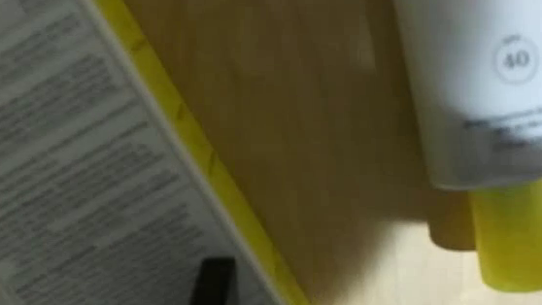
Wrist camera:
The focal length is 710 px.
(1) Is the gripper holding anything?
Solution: No, nothing can be seen held in the gripper.
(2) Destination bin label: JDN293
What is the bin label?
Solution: JDN293
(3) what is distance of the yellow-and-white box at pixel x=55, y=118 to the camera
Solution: 0.138 m from the camera.
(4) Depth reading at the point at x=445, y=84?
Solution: Around 0.162 m.
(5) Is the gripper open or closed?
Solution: I can't tell, because only a small dark shape that may be a gripper tip shows at the bottom edge.
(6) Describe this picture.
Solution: A blurry close-up shows a printed panel with a yellow edge on the left and a white container with a yellow cap on the right, both on a light wooden surface.
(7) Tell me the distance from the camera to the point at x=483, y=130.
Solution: Around 0.161 m.
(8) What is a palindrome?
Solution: A palindrome is a word or phrase that reads the same forwards and backwards.
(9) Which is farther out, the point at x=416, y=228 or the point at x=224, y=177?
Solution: The point at x=416, y=228 sits farther back.
